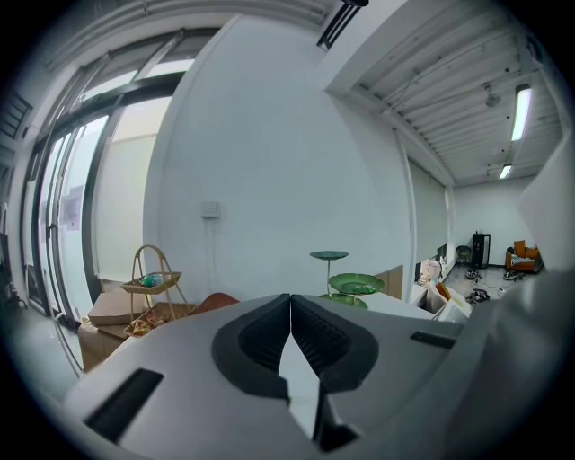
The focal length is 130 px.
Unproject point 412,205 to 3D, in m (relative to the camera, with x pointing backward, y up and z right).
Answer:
(-1.307, 0.274, 1.497)

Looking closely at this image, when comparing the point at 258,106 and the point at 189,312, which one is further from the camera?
the point at 258,106

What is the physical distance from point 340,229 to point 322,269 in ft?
0.961

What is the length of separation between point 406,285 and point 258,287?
173.7 cm

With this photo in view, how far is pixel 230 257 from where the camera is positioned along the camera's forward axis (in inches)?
25.93

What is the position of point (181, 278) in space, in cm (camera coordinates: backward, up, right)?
(-56.5, -26.4, -55.8)

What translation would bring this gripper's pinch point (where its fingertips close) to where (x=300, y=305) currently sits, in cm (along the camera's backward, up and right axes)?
(1.9, -0.4, 0.0)

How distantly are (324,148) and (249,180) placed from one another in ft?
1.925

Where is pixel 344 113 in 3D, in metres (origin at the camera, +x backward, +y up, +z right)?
(-0.978, 1.049, 0.503)

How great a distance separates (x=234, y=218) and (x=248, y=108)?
725 mm

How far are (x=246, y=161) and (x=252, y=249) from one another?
0.485 m

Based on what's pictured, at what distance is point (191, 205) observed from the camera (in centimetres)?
59.7

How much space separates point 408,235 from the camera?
1.293 metres

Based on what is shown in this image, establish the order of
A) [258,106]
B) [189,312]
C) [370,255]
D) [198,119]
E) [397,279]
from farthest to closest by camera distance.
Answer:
[397,279] > [370,255] > [258,106] > [198,119] > [189,312]

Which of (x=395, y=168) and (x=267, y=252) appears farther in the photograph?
(x=395, y=168)

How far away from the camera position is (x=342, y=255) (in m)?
0.543

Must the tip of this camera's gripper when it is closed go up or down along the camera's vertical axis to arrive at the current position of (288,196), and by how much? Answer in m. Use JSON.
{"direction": "up", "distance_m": 0.236}

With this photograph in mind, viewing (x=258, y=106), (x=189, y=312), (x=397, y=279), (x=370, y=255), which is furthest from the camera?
(x=397, y=279)

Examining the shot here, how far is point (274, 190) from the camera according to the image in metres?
0.745

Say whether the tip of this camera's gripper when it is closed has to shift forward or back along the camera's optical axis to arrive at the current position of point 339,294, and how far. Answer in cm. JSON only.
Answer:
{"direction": "forward", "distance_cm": 50.6}

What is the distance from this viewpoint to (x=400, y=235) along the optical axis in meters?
1.213

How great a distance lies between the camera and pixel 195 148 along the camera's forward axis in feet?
1.950

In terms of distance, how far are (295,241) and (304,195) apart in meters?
0.281

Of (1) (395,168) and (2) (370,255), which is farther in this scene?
(1) (395,168)

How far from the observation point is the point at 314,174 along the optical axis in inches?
32.92

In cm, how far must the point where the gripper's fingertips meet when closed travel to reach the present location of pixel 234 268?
64.6

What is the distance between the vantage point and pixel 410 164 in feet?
5.685
